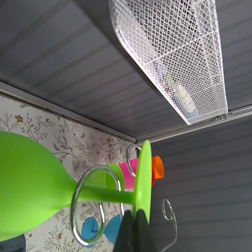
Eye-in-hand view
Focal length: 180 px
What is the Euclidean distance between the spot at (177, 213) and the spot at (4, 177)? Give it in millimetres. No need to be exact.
~875 millimeters.
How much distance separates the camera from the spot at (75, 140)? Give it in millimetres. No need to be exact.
~600 millimeters.
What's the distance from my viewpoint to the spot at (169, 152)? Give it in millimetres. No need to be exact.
~943 millimeters.
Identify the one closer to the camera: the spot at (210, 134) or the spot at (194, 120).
The spot at (194, 120).
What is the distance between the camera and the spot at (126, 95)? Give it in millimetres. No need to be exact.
~592 millimeters.
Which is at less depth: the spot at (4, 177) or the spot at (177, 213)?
The spot at (4, 177).
